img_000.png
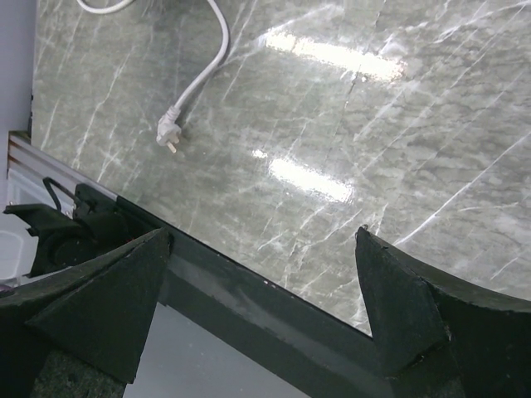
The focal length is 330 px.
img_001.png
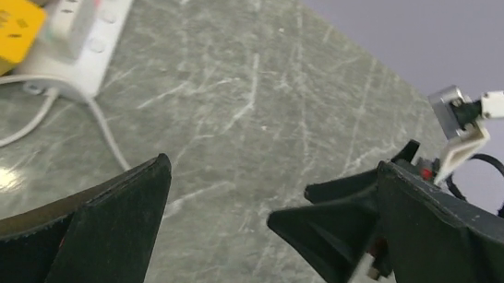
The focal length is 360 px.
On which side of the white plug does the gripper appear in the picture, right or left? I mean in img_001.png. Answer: right
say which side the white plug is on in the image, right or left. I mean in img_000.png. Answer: left
